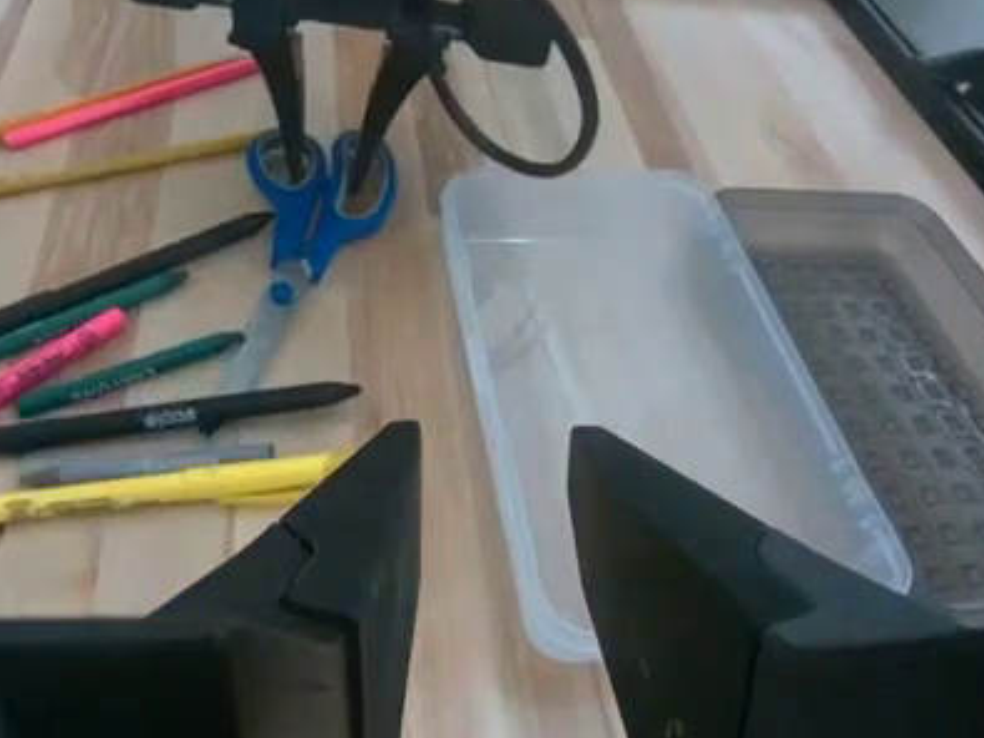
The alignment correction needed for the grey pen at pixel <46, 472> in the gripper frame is 5.7 inches left and 3.8 inches down.
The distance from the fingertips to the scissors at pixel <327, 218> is 11.4 inches.
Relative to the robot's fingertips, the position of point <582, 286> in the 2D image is higher.
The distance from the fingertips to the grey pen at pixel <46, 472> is 9.1 inches.
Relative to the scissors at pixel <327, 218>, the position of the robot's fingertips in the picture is lower.
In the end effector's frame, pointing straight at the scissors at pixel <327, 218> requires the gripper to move down.
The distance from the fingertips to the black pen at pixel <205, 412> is 8.6 inches.
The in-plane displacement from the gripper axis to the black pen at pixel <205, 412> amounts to 3.7 inches left and 3.4 inches down.
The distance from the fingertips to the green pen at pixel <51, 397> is 9.6 inches.
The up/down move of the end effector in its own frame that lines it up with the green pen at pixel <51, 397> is 3.1 inches down.
